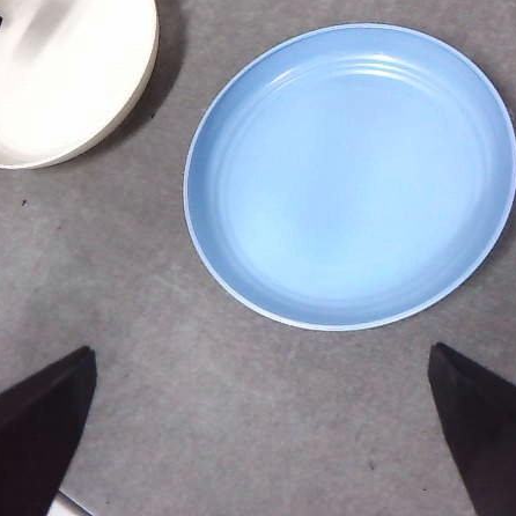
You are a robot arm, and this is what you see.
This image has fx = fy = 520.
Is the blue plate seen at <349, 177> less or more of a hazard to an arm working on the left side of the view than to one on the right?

less

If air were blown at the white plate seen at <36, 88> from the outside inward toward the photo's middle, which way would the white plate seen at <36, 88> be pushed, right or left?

right

